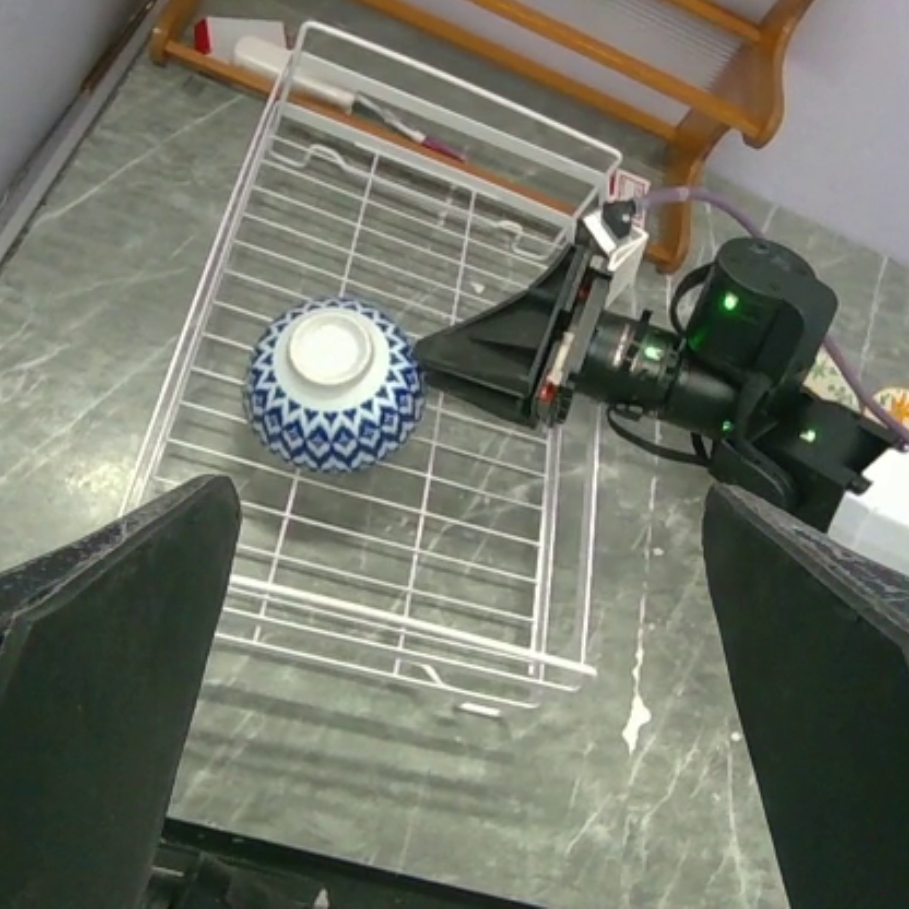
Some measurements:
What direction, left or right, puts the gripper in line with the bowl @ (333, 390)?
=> left
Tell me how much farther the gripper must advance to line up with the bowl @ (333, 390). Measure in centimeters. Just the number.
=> 24.2
